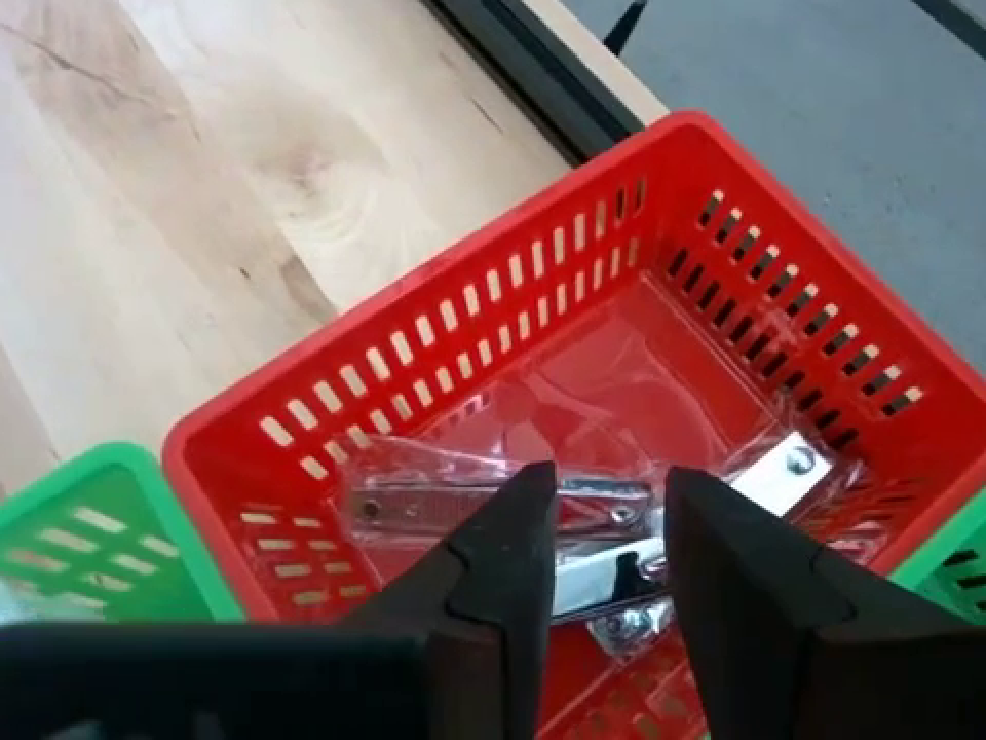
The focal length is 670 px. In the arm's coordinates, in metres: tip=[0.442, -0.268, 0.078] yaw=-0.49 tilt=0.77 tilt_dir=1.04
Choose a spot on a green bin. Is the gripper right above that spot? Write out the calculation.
Green bin: pixel (91, 537)
Spot straight below the gripper: (578, 549)
Gap right in the picture ≈ -0.108 m
Gap up in the picture ≈ -0.002 m
Picture right, in the arm's axes = (cos(yaw), sin(yaw)) = (cos(-0.49), sin(-0.49)) = (0.882, -0.471)
Picture up, in the arm's axes = (-sin(yaw), cos(yaw)) = (0.471, 0.882)
Move = gap right * picture right + gap up * picture up = -0.108 * (0.882, -0.471) + (-0.002) * (0.471, 0.882) = (-0.096, 0.049) m
Goal = tip + move = (0.442, -0.268) + (-0.096, 0.049) = (0.346, -0.219) m
Length of the move = sqrt((-0.096)^2 + 0.049^2) = 0.108 m
Lined up (within 0.02 m)? 0.108 >= 0.02, so no
